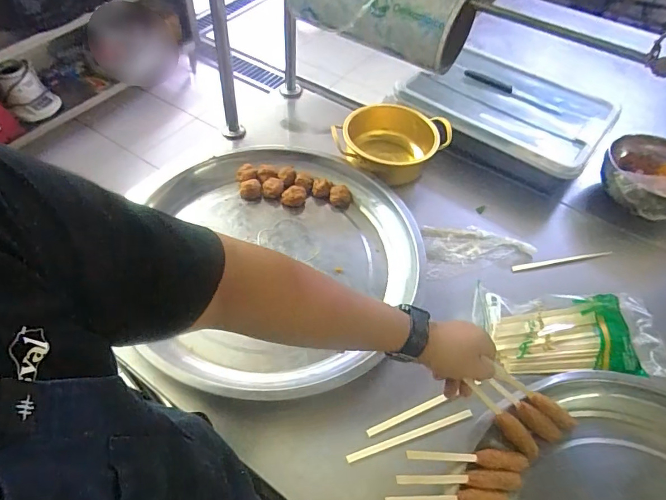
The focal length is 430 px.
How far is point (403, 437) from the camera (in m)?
0.550
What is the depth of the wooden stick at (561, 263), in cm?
72.2
